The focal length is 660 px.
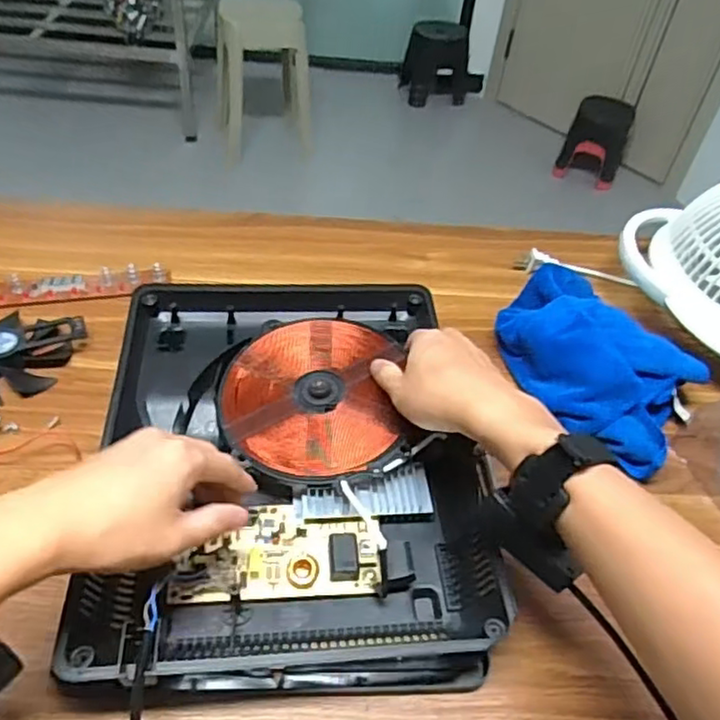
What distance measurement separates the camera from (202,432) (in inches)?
20.97

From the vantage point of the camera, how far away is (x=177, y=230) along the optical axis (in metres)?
0.739

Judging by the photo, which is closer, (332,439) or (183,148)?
(332,439)

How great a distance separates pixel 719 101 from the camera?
241.0 cm

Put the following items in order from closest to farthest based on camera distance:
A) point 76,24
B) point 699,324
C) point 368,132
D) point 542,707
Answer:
1. point 542,707
2. point 699,324
3. point 76,24
4. point 368,132

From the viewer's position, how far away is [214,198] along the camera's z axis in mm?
2495

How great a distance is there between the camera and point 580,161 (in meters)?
2.520

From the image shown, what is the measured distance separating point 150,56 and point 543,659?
96.64 inches

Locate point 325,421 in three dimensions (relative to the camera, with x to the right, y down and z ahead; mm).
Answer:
(-27, 47, 505)

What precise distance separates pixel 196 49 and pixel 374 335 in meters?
2.064

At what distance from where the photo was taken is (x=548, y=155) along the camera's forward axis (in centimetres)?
265.8

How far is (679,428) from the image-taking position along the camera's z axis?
60.0cm

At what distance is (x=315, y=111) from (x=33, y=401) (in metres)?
2.427

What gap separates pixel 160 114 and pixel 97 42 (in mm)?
309

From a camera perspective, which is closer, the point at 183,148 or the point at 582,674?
the point at 582,674

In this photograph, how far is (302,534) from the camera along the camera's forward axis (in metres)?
0.472

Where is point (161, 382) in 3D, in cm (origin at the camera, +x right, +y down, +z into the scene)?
(-16.9, 1.9, 55.7)

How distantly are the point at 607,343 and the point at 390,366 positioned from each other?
20.3 centimetres

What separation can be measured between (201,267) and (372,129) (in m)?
2.216

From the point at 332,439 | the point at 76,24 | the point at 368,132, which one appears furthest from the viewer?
the point at 368,132

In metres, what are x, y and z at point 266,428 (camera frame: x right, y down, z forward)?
(-0.072, 0.053, 0.504)

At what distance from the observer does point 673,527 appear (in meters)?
0.324

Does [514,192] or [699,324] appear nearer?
[699,324]
